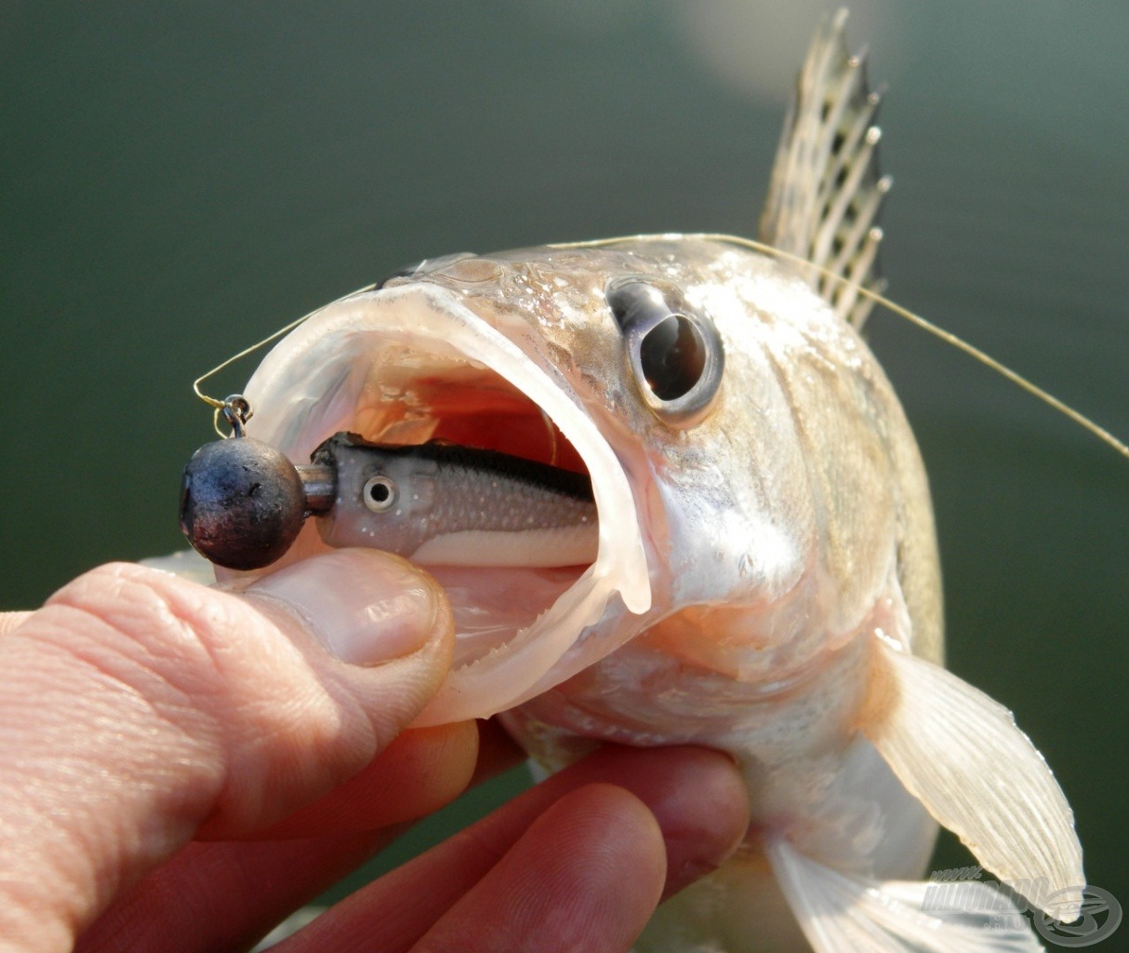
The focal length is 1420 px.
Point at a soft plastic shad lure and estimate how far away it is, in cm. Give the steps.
Pixel: (388, 504)
Endpoints: (180, 494), (594, 515)
Span in pixels = √((594 - 180)² + (515 - 494)²) = 415 px
True span ≈ 4.8 cm
Distance from the camera = focal length × true span / span in pixels = 1420 × 4.8 / 415 = 16.4 cm
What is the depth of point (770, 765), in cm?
22.5
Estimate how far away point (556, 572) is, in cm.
17.6
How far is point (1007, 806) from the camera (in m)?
0.209
